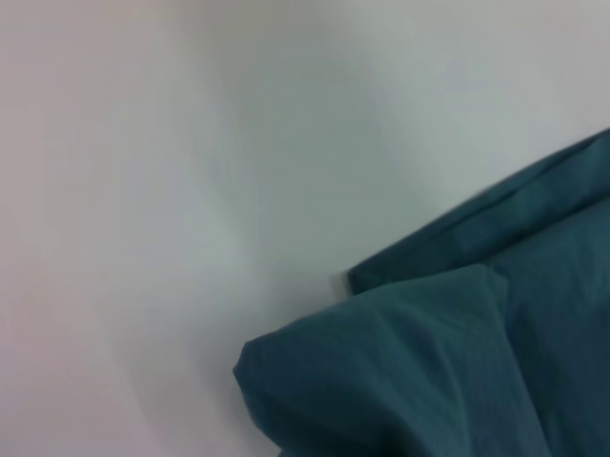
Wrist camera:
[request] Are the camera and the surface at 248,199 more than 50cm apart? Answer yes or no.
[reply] no
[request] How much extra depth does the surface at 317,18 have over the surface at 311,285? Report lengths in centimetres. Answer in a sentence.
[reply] The depth offset of the surface at 317,18 relative to the surface at 311,285 is 6cm.
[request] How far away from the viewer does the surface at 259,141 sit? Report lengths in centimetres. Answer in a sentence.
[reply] From where the picture was taken, the surface at 259,141 is about 36cm away.
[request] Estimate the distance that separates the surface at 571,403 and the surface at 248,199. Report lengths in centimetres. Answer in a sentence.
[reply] The 3D distance between the surface at 571,403 and the surface at 248,199 comes to 23cm.
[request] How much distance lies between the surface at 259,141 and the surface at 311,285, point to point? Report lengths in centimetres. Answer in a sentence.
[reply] The real-world distance between the surface at 259,141 and the surface at 311,285 is approximately 10cm.
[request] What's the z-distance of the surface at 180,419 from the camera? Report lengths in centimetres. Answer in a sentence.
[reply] Relative to the camera, the surface at 180,419 sits at a depth of 30cm.
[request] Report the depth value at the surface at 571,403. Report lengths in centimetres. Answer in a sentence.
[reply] The surface at 571,403 is at a depth of 36cm.
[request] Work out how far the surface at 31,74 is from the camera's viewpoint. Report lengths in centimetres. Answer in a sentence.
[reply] The estimated depth of the surface at 31,74 from the camera is 33cm.
